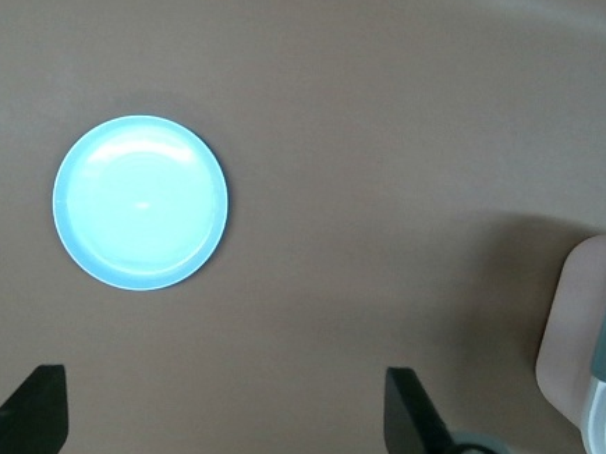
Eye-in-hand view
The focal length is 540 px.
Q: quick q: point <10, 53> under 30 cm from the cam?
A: no
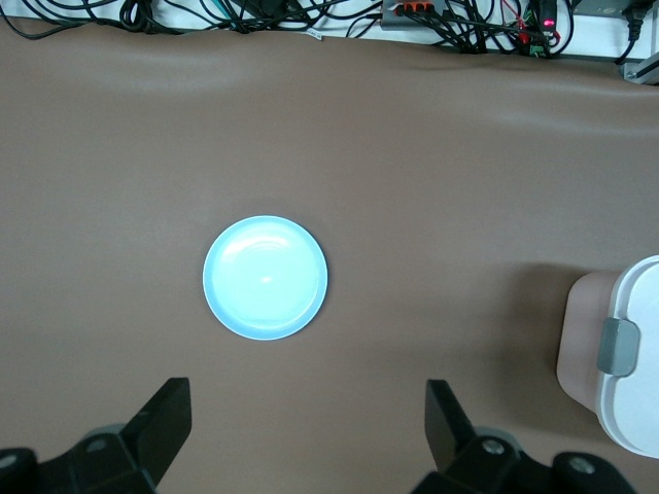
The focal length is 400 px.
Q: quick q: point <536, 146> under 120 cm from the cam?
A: yes
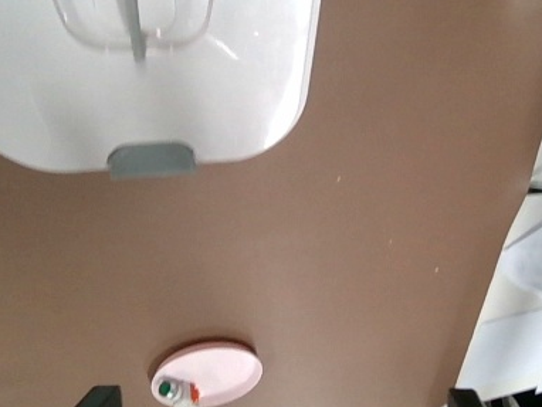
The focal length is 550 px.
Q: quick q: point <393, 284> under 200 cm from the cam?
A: yes
